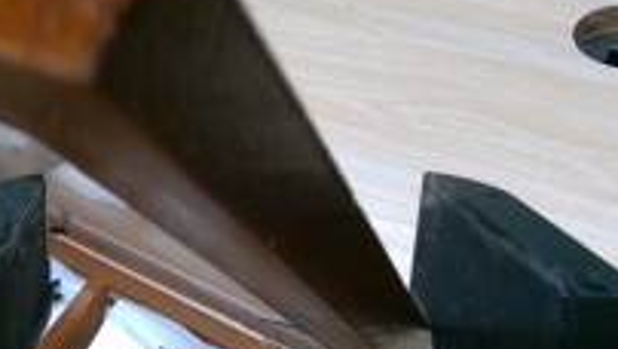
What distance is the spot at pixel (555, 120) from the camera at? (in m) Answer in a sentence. The spot at pixel (555, 120) sits 0.335 m from the camera.
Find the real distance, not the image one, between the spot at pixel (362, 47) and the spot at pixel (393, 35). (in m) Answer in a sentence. The actual distance between the spot at pixel (362, 47) and the spot at pixel (393, 35) is close to 0.018 m.
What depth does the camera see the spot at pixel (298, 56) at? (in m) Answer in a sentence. The spot at pixel (298, 56) is at a depth of 0.387 m.
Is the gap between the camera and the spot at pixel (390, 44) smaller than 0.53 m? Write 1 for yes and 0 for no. 1
